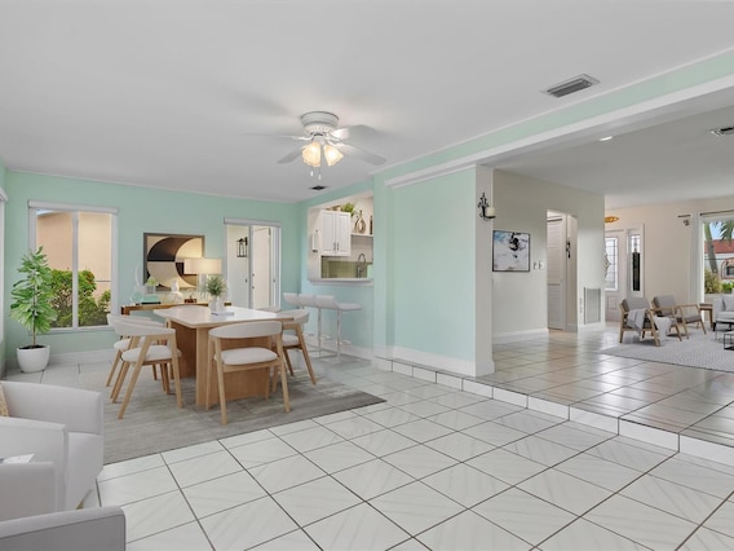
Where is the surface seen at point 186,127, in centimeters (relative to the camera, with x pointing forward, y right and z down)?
(408, -170, -139)

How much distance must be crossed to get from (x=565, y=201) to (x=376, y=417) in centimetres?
575

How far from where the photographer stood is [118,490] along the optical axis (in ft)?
8.05

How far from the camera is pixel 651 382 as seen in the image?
4300mm

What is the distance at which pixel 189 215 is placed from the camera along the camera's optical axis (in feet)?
23.0

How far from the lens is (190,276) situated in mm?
7045

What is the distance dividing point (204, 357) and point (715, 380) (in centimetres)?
505

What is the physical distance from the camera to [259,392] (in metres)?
4.27

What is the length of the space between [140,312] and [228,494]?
189 inches

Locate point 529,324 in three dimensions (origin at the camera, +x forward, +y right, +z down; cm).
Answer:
(712, 270, 81)

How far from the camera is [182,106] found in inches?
141

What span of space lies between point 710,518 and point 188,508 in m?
2.64

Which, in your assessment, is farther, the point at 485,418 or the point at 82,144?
the point at 82,144

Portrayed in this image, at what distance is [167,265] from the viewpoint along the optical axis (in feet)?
22.4

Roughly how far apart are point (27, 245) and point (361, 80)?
5.25 m

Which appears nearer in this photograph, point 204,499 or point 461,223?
point 204,499

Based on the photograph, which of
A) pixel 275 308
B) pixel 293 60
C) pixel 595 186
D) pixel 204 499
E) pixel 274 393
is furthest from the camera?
pixel 595 186

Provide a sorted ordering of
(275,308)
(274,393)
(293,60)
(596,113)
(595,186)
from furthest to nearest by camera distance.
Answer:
1. (595,186)
2. (275,308)
3. (274,393)
4. (596,113)
5. (293,60)

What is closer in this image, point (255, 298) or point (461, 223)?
point (461, 223)

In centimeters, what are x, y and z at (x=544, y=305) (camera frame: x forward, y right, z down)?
(736, 306, 52)

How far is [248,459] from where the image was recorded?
284 centimetres

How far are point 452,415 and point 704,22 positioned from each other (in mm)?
3142

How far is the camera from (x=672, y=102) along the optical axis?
116 inches
